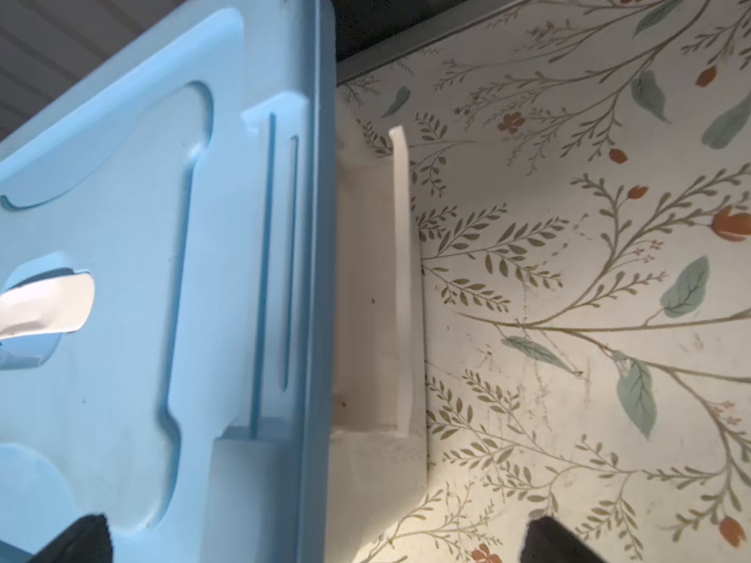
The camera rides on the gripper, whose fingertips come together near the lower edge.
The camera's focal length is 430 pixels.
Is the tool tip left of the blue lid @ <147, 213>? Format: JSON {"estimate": false}
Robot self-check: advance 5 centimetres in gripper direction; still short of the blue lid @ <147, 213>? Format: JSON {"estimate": true}
